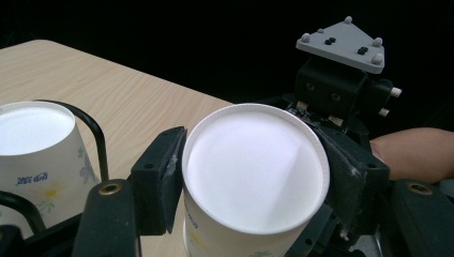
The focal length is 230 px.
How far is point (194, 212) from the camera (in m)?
0.077
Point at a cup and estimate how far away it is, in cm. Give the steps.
Location: (256, 168)
Endpoints: (184, 180), (329, 180)
Size in the image = 329 - 184 = 145 px
True size ~ 4.8 cm
Depth = focal length * true size / size in the image = 230 * 4.8 / 145 = 7.6 cm
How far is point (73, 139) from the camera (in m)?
0.154
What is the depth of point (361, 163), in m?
0.070
